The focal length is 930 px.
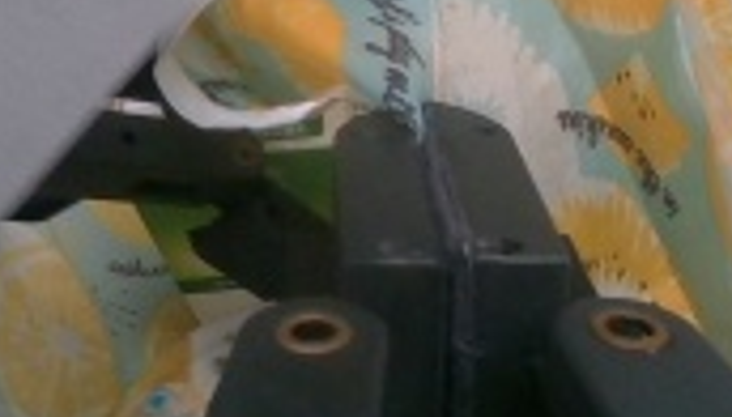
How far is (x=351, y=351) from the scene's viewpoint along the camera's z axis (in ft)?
0.29

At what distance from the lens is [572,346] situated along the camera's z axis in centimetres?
9.0

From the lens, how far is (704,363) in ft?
0.29

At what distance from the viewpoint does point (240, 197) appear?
174 millimetres

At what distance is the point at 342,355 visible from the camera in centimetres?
8.7

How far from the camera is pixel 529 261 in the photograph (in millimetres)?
101

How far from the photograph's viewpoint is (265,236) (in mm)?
178

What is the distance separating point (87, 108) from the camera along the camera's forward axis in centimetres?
7.5

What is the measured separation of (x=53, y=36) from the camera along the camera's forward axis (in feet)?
0.24
